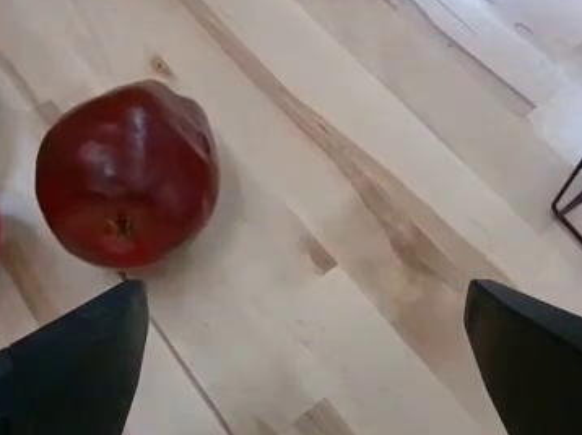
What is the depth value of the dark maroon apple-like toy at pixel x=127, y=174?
roughly 20.0 cm

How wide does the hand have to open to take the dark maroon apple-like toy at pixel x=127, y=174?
roughly 7.6 cm

